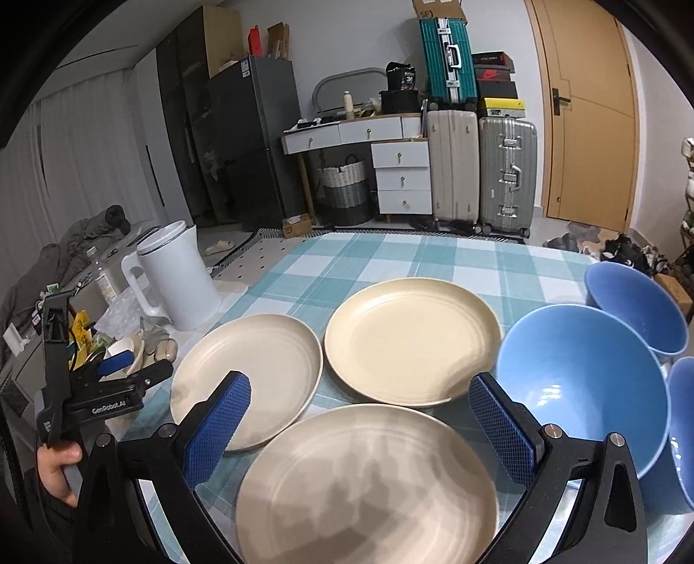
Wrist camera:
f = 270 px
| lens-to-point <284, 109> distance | 1.9 meters |
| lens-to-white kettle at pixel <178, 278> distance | 0.5 meters |
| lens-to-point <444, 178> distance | 1.6 meters |
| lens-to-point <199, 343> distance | 0.3 meters |
